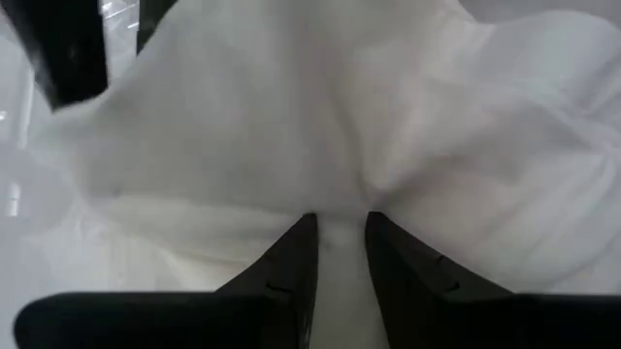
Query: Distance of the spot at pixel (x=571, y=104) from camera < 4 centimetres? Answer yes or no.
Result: No.
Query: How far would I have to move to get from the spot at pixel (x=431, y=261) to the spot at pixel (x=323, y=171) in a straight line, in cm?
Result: 5.7 centimetres.
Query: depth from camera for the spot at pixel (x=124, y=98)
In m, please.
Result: 0.145 metres.
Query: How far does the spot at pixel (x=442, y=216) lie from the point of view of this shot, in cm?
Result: 10.6 centimetres.
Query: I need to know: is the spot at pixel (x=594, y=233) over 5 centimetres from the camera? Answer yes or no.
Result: Yes.
